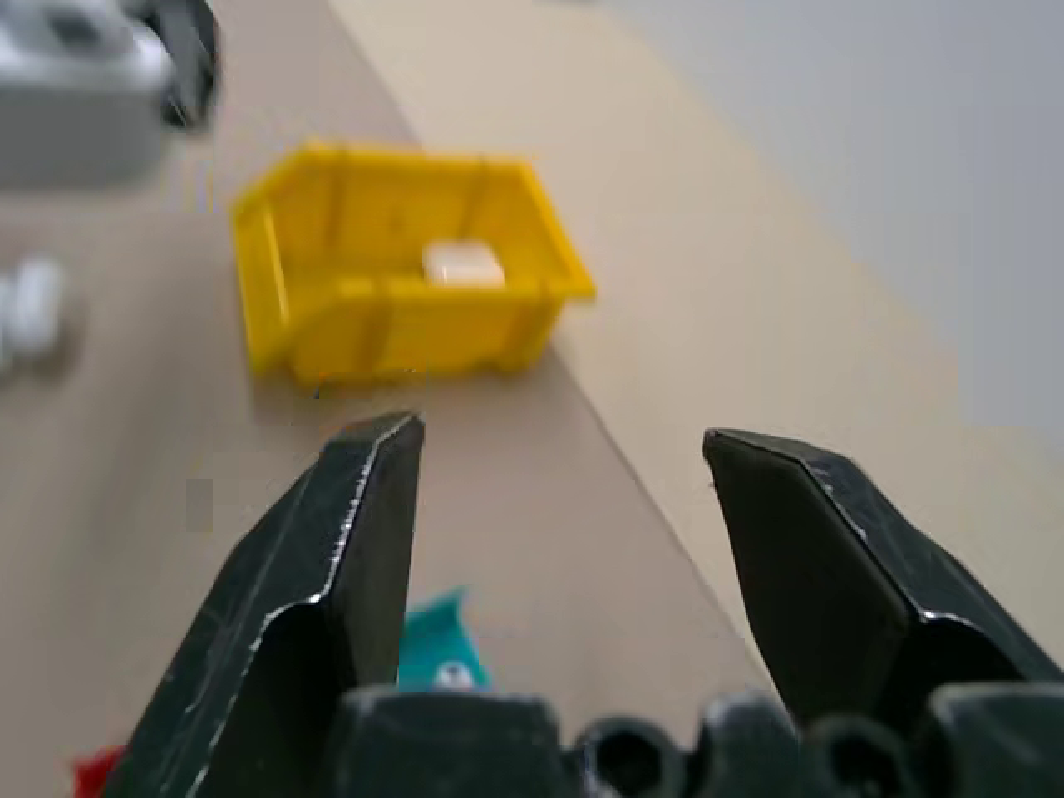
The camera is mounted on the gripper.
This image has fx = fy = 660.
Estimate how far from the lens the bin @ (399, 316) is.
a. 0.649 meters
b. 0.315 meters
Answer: b
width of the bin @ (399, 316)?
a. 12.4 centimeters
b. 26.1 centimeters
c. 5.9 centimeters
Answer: a
